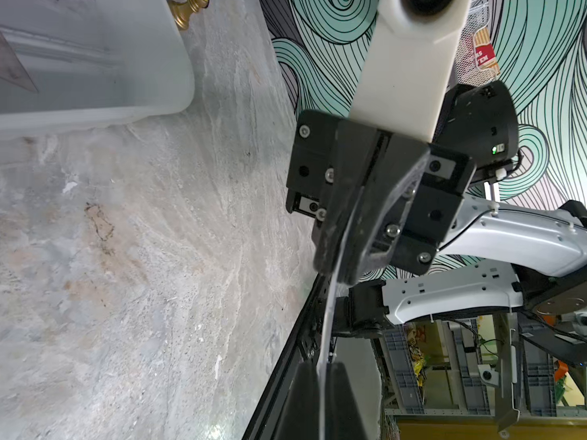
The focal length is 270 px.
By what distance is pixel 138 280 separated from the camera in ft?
0.79

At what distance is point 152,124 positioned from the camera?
28.7 centimetres

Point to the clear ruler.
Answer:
(328, 313)

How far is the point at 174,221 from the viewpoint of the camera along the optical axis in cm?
28.7

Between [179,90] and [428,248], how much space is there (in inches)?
9.45

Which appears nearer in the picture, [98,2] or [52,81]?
[52,81]

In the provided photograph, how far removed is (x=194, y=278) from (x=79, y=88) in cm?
17.9

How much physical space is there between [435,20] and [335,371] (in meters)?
0.15

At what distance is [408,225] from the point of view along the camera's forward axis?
0.16 metres

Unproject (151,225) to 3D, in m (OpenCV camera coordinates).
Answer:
(-0.129, 0.005, 0.262)

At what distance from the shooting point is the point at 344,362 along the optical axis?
636mm

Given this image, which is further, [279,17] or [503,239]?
[279,17]

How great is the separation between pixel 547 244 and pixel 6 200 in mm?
467

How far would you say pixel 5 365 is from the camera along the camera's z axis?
16.4 cm

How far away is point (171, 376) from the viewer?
24.8 cm

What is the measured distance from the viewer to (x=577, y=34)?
1.532 feet

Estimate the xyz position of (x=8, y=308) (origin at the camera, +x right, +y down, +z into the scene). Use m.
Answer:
(-0.163, 0.048, 0.171)

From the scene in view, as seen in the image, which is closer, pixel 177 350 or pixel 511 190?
pixel 177 350
